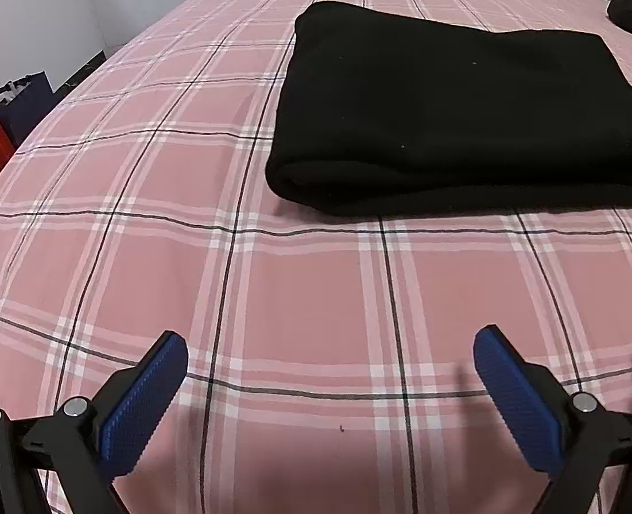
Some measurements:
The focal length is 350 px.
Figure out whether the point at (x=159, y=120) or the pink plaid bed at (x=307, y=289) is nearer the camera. The pink plaid bed at (x=307, y=289)
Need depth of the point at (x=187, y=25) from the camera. 412 mm
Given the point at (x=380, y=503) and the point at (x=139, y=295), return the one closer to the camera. The point at (x=380, y=503)
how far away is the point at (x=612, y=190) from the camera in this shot 167 mm
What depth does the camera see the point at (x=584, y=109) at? 189 mm
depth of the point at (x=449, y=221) 171 mm
